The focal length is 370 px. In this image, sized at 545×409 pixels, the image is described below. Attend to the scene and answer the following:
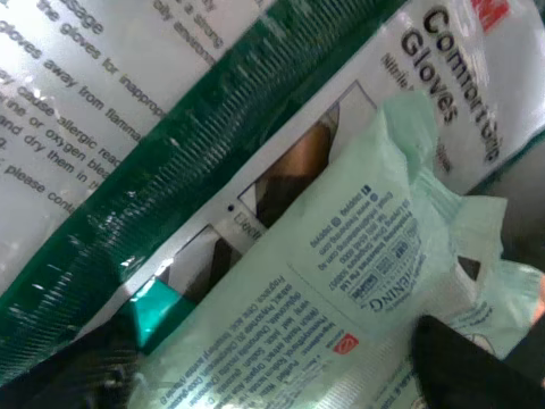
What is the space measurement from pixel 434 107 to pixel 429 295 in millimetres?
46

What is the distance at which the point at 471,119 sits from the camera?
0.310 feet

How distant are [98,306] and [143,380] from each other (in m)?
0.021

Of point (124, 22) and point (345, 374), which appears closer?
point (124, 22)

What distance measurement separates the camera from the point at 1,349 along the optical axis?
0.080m

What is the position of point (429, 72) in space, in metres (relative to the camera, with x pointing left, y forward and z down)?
(-0.037, 0.086, -0.031)

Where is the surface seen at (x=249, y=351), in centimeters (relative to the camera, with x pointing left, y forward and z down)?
(0.5, 8.4, 3.4)

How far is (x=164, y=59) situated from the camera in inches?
2.81

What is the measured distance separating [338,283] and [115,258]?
0.050m

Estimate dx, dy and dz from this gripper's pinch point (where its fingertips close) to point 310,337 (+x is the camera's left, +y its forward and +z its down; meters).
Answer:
(-0.010, -0.010, -0.003)

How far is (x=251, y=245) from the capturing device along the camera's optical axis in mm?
86

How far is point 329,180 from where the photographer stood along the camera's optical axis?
8.1 centimetres

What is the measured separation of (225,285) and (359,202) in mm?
35

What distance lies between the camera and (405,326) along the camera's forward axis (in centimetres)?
9.1

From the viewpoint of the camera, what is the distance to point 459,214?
9.5cm

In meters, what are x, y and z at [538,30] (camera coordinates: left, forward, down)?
(-0.067, 0.092, -0.044)

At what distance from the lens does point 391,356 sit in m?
0.093

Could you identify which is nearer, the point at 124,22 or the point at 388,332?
the point at 124,22

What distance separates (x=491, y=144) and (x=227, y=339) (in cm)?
8.6

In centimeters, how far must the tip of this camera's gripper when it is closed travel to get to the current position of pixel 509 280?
6.7

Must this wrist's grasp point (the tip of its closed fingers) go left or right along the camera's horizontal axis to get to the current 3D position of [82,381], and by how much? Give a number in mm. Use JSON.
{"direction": "left", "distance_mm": 36}

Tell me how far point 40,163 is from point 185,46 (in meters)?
0.036

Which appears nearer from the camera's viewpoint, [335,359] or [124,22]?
[124,22]

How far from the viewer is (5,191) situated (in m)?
0.071
